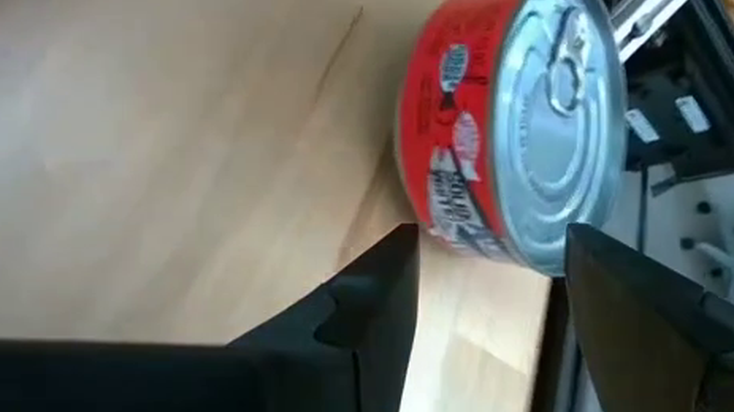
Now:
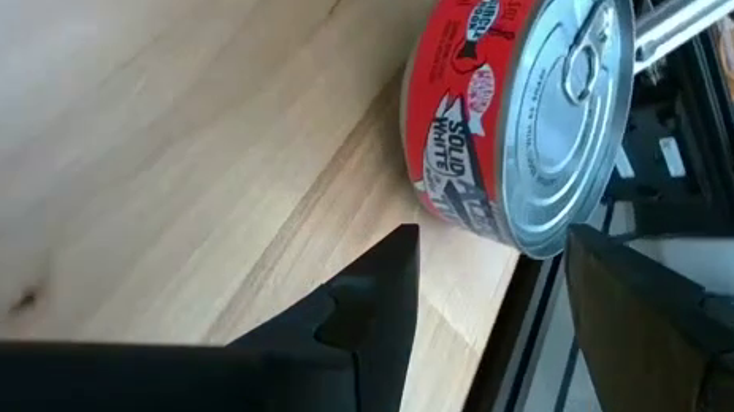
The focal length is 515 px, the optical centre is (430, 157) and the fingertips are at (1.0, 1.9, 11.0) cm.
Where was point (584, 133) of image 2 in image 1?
[583, 140]
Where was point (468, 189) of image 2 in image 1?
[478, 230]
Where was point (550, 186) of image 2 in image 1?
[560, 200]
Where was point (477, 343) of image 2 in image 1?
[526, 367]
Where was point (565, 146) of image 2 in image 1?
[565, 159]
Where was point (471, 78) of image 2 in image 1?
[455, 128]
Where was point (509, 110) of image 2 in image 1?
[497, 151]
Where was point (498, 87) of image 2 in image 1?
[482, 133]
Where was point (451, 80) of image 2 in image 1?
[437, 133]
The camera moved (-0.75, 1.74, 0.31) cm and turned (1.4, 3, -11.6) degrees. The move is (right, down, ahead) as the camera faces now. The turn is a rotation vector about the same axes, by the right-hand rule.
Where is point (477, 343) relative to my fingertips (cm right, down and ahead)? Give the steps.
Match in image 1: (526, 367)
Lens distortion: small
With the camera's turn undone = (526, 367) rotated by (-1.4, -3, 11.6) degrees = (454, 393)
Shift in y = 393 - 343 = 50 px
Pixels from centre = 393 - 157 = 236 px
Depth = (focal length · move down - pixels from centre · move ahead) / shift = (515 · 1.74 - 236 · 0.31) / 50 = (896.1 - 73.16) / 50 = 822.94 / 50 = 16.5 cm
Right of the camera = (x - centre x) · depth / focal length = (477 - 430) · 16.5 / 515 = 1.5 cm
Down from the camera = (y - centre y) · depth / focal length = (343 - 157) · 16.5 / 515 = 6.0 cm
Offset = (right, down, depth) - fingertips = (1.5, 6.0, 16.5) - (1.0, 1.9, 11.0) = (0.5, 4.1, 5.5) cm
Between the fingers? no
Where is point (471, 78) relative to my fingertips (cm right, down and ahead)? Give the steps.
Match in image 1: (455, 128)
Lens distortion: small
With the camera's turn undone = (455, 128) rotated by (-1.4, -3, 11.6) degrees = (432, 143)
Shift in y = 143 - 78 = 65 px
Pixels from centre = 143 - 157 = -14 px
Depth = (focal length · move down - pixels from centre · move ahead) / shift = (515 · 1.74 - (-14) · 0.31) / 65 = (896.1 - (-4.34)) / 65 = 900.44 / 65 = 13.9 cm
Right of the camera = (x - centre x) · depth / focal length = (471 - 430) · 13.9 / 515 = 1.1 cm
Down from the camera = (y - centre y) · depth / focal length = (78 - 157) · 13.9 / 515 = -2.1 cm
Offset = (right, down, depth) - fingertips = (1.1, -2.1, 13.9) - (1.0, 1.9, 11.0) = (0.1, -4.0, 2.9) cm
Between the fingers? no
